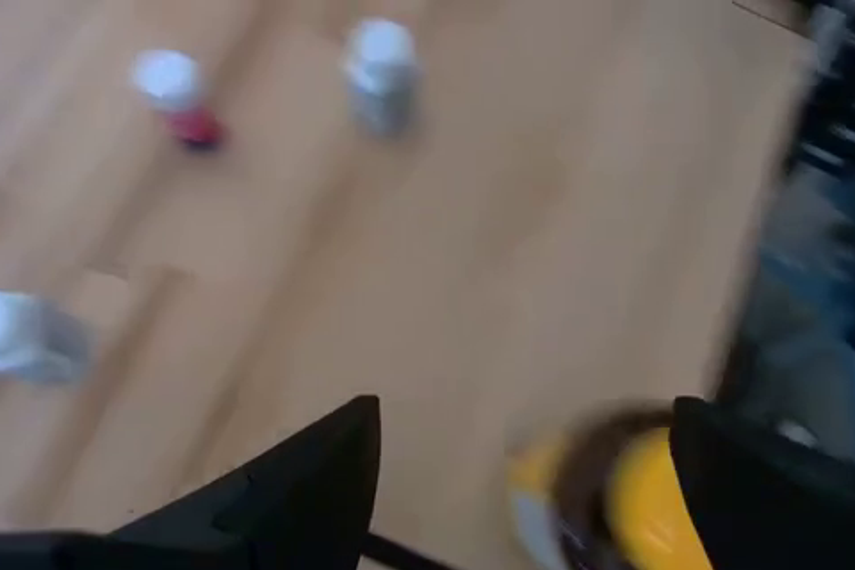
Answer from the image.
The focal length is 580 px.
<question>Going to the white cap at (168, 77) after the yellow cap at (651, 524), would the gripper head left or right?
(A) left
(B) right</question>
<answer>(A) left</answer>
<question>If the image's left-right axis were reversed, which side of the yellow cap at (651, 524) would the small white bottle at (18, 339) be on: left or right?
(A) left
(B) right</question>
<answer>(B) right</answer>
<question>If the gripper swept sideways toward the small white bottle at (18, 339), which of its sides, left or right, would the gripper reach last, as seen from the camera?
(A) right
(B) left</question>
<answer>(B) left</answer>
<question>If I tell the robot to shift its gripper leftward in the camera frame, will that help it reach the white cap at (168, 77)?
(A) yes
(B) no</question>
<answer>(A) yes</answer>
<question>Consider two claims. First: the small white bottle at (18, 339) is farther from the lens than the yellow cap at (651, 524). Second: the yellow cap at (651, 524) is farther from the lens than the small white bottle at (18, 339). Which one is wrong, the second claim or the first claim?
(A) the first claim
(B) the second claim</question>
<answer>(B) the second claim</answer>
<question>If the robot must leave behind whichever item appears nearer the bottom of the photo, which of the small white bottle at (18, 339) or the yellow cap at (651, 524) does it take?
(A) the small white bottle
(B) the yellow cap</question>
<answer>(A) the small white bottle</answer>
